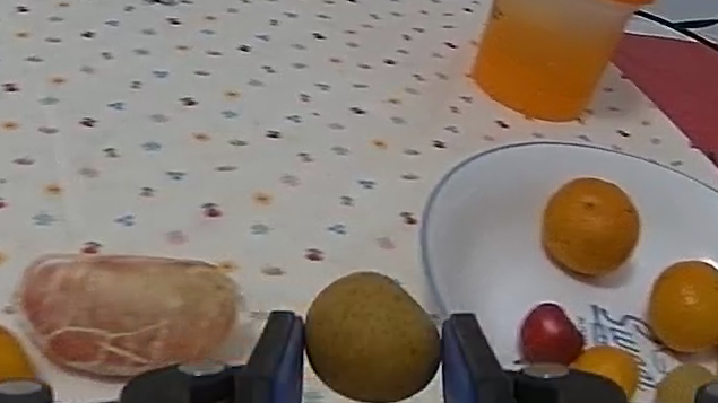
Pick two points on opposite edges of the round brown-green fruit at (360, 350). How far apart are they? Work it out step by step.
Real size ≈ 2.2 cm
Opposite edges: (326, 383), (414, 300)
Size in pixels = √((414 - 326)² + (383 - 300)²) = 121 px
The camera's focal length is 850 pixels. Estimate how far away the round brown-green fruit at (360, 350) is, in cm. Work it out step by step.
Depth = focal length · real size / size in pixels = 850 · 2.2 / 121 = 15.5 cm
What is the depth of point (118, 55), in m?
0.424
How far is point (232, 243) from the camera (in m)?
0.325
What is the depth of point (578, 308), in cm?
33.9
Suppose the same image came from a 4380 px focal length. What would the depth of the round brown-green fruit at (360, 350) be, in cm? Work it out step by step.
Depth = focal length · real size / size in pixels = 4380 · 2.2 / 121 = 79.6 cm
